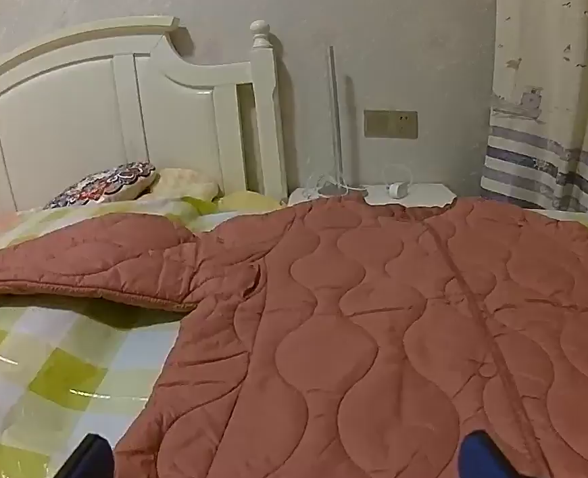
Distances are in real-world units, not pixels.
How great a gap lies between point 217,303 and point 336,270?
0.13 metres

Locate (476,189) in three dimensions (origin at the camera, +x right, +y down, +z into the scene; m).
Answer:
(0.635, -0.194, 1.372)

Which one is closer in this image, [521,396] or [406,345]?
[521,396]

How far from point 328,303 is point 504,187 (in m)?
0.89

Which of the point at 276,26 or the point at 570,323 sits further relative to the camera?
the point at 276,26

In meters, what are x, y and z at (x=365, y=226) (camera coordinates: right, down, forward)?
(0.095, -0.019, 0.554)

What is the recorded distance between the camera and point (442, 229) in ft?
1.74

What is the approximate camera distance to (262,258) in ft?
1.56

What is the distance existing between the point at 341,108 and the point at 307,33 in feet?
0.89

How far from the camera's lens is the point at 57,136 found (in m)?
1.31

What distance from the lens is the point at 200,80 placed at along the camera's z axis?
4.080 ft

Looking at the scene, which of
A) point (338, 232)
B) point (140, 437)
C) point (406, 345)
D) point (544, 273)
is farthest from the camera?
point (338, 232)

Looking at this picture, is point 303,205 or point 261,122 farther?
point 261,122

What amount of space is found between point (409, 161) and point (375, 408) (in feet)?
3.99

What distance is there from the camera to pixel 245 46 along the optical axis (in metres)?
1.24

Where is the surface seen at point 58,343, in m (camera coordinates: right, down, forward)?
(-0.220, 0.089, 0.335)

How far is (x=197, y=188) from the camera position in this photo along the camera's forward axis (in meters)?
1.23

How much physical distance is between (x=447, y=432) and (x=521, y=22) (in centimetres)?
112.0

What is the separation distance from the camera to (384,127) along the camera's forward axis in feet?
4.33

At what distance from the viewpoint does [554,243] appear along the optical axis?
47.3 cm

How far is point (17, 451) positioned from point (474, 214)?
23.90 inches

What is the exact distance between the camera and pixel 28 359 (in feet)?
1.01

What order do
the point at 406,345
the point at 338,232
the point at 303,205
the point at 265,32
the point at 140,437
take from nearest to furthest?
the point at 140,437 < the point at 406,345 < the point at 338,232 < the point at 303,205 < the point at 265,32
